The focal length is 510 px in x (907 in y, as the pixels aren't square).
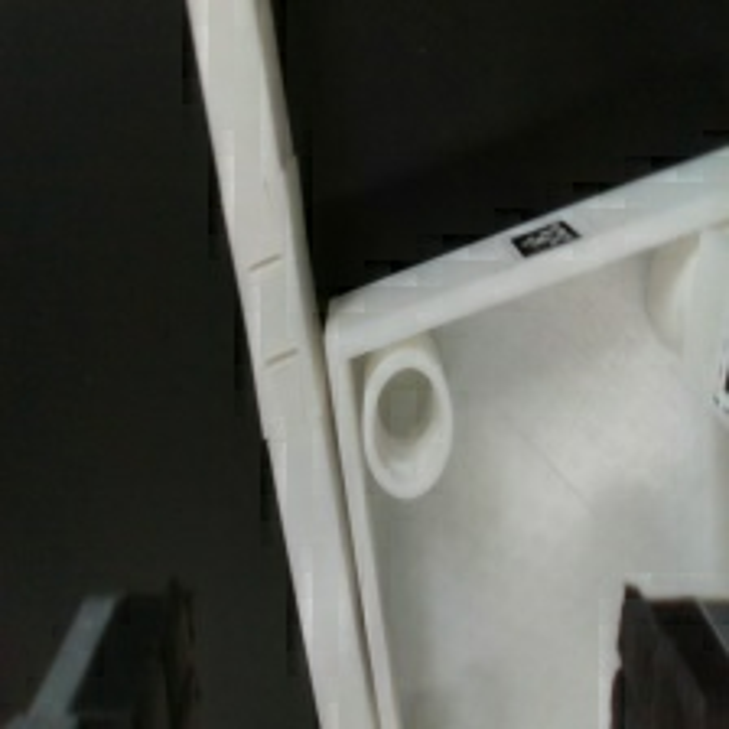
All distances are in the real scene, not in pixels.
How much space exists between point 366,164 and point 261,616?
0.404ft

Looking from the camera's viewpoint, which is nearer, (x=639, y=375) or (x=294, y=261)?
(x=294, y=261)

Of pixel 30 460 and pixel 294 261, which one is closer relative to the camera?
pixel 294 261

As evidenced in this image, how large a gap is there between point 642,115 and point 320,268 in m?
0.126

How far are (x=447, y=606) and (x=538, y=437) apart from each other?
0.192ft

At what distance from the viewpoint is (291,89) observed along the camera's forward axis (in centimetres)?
19.2

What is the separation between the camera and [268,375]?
0.597 ft

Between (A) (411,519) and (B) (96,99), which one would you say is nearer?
(B) (96,99)

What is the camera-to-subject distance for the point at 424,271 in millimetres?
197

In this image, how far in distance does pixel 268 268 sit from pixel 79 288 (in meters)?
0.087

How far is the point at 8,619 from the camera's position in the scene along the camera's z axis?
23.4 centimetres

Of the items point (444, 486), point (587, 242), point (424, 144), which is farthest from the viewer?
point (444, 486)

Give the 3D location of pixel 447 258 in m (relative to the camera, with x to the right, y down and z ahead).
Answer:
(0.030, -0.022, 0.198)

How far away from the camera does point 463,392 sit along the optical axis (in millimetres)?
212

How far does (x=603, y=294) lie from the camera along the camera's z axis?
0.670 feet

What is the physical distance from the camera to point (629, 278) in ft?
0.666

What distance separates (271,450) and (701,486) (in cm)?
18.0

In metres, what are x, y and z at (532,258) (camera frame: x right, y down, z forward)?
(0.056, -0.019, 0.177)

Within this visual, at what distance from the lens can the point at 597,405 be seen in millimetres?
213

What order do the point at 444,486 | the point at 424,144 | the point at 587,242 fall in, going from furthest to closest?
the point at 444,486 > the point at 424,144 > the point at 587,242

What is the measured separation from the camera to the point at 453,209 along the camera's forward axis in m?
0.200

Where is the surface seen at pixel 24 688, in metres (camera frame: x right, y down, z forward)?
(-0.162, 0.087, 0.241)
